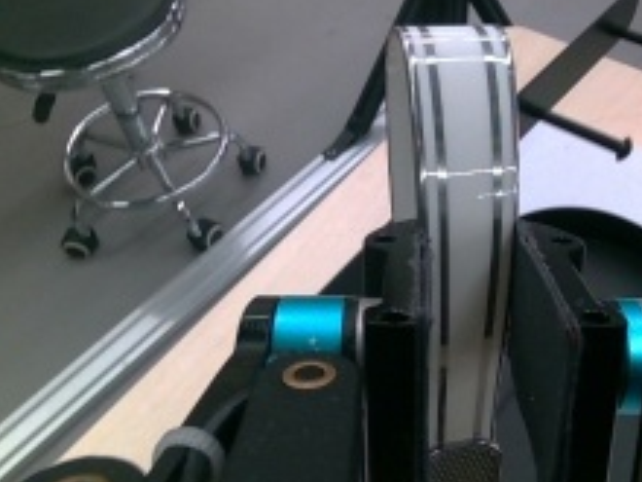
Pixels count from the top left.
the surface at (313, 86) depth (from camera):
1.553 m
the striped strap at (450, 238) range from camera:
0.105 m
camera-to-surface at (129, 124) distance:
1.216 m
the surface at (366, 106)–the striped strap at (450, 238) distance:
1.293 m
direct distance the surface at (112, 451)–the surface at (313, 86):
1.272 m
Distance (the surface at (24, 179), the surface at (141, 366)):
0.567 m
sensor-to-surface at (141, 366) distance:
1.133 m
the surface at (366, 106) camera range:
1.363 m
